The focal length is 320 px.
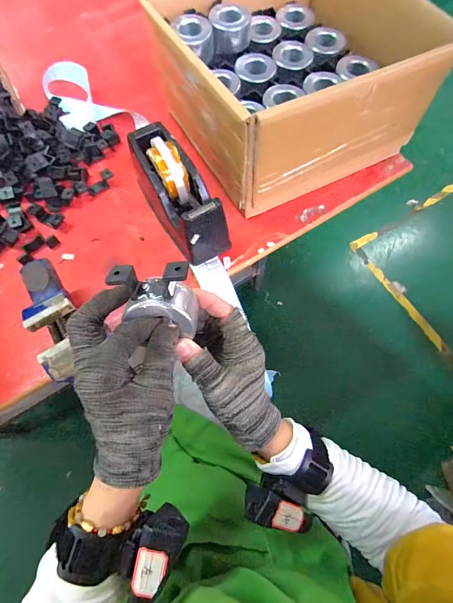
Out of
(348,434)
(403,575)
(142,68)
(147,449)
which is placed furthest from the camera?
(348,434)

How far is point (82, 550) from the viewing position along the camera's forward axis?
0.232 metres

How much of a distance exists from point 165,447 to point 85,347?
12.44 inches

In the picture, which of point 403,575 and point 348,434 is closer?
point 403,575

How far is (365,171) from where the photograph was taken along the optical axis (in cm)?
54.7

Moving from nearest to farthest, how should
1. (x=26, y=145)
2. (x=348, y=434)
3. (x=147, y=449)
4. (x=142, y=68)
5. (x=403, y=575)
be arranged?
(x=147, y=449)
(x=403, y=575)
(x=26, y=145)
(x=142, y=68)
(x=348, y=434)

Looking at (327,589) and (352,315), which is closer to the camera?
(327,589)

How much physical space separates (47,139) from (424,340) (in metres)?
1.399

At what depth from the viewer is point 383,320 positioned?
1.357 metres

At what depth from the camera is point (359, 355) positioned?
1405mm

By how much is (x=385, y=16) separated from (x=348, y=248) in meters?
0.956

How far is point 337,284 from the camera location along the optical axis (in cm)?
143.6

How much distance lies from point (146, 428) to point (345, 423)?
1366 mm

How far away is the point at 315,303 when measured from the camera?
4.993 ft

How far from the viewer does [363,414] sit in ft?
4.377

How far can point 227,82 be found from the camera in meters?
0.458

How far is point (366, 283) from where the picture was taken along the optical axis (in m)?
1.380

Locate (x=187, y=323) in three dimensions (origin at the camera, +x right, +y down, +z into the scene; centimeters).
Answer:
(-3.3, 1.8, 27.0)

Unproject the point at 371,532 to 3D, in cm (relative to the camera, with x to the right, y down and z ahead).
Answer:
(14.4, 23.1, 31.7)

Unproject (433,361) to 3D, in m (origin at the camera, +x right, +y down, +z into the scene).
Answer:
(0.805, 0.235, 1.239)

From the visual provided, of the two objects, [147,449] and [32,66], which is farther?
[32,66]

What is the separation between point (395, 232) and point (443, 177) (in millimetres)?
366

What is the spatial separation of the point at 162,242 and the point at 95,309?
10.25 inches
